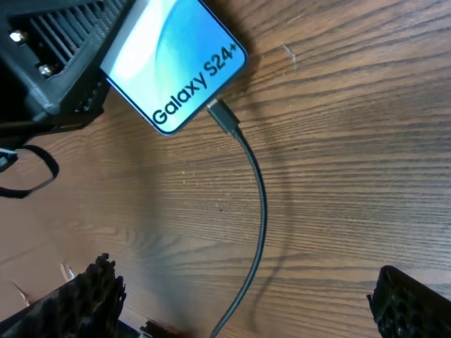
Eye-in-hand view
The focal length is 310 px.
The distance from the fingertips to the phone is 0.143 m.
